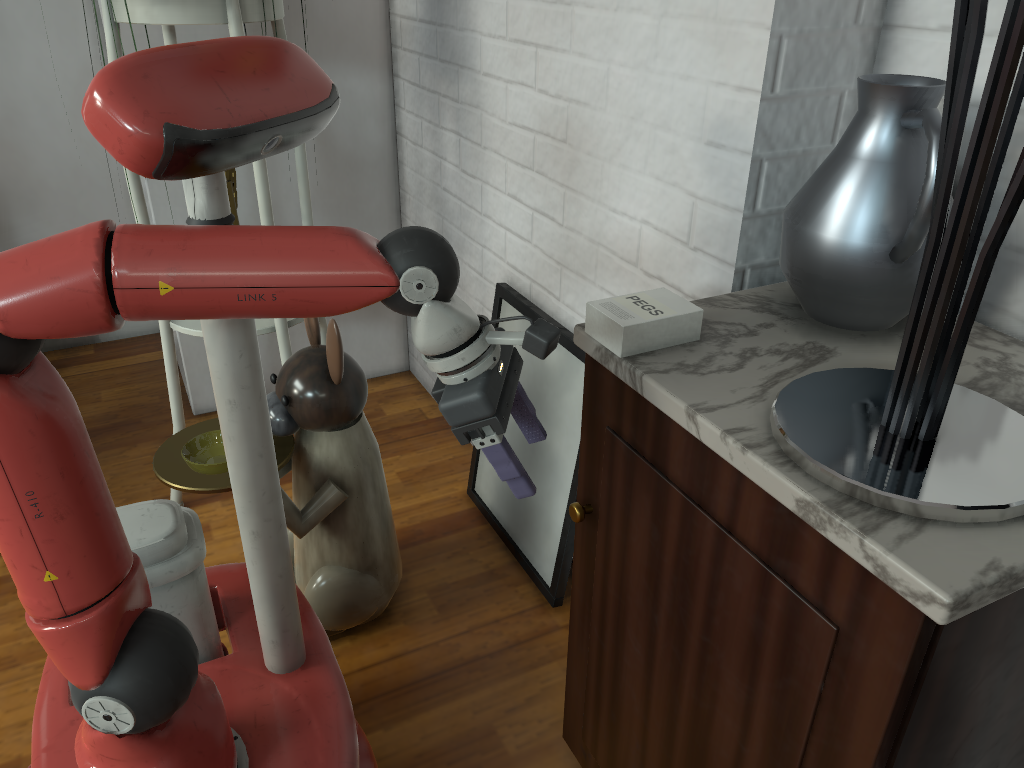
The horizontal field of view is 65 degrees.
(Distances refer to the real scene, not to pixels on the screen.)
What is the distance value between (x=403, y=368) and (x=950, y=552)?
188.3 cm

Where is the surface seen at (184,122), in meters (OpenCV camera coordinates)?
(-0.246, -0.196, 0.603)

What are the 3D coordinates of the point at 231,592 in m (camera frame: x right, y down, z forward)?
(-0.398, 0.296, 1.142)

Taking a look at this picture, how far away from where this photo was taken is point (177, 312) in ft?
2.077

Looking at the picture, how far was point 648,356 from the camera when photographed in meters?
0.813

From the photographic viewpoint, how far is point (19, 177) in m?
2.208

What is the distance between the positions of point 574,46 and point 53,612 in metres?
1.008

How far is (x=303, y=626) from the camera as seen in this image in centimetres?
108.9

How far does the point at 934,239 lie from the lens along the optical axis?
1.943 feet

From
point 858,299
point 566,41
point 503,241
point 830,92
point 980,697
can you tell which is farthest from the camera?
point 503,241

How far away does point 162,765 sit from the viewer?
784 millimetres

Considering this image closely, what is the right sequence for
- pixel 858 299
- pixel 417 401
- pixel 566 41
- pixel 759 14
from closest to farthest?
pixel 858 299 < pixel 759 14 < pixel 566 41 < pixel 417 401

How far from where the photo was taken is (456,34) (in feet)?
5.199

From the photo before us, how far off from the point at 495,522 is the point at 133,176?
3.143 ft

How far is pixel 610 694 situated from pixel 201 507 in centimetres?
111.2

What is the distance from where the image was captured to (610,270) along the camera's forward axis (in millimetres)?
1257

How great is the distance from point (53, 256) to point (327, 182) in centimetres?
145.5

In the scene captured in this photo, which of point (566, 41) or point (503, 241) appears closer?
point (566, 41)

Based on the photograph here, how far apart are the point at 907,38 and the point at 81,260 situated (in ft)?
2.896

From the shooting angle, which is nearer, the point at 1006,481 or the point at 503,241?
the point at 1006,481

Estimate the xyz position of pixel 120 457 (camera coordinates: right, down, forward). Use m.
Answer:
(-0.940, 0.177, 1.931)

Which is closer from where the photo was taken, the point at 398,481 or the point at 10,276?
the point at 10,276

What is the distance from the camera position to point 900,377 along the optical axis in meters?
0.647
